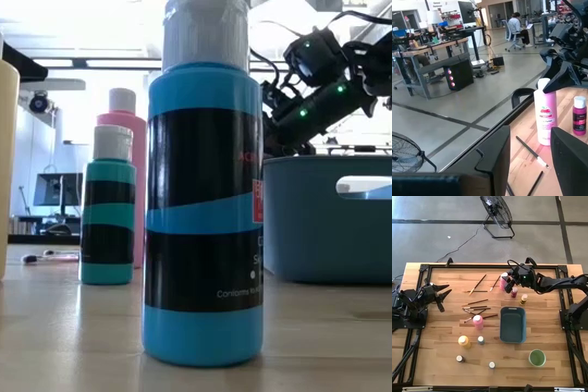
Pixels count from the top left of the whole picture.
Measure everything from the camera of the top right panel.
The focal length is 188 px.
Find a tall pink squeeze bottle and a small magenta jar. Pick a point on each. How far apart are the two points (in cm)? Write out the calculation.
Tall pink squeeze bottle: at (546, 118), depth ~ 42.6 cm
Small magenta jar: at (578, 115), depth ~ 45.5 cm
Gap in the image plane ~ 8.6 cm
Depth gap = 45.5 - 42.6 = 2.9 cm
Distance = sqrt(gap in the image plane**2 + depth gap**2) = sqrt(8.6**2 + 2.9**2) = 9.1 cm
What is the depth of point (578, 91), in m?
0.716
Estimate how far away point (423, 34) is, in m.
3.308
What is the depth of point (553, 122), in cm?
43.2
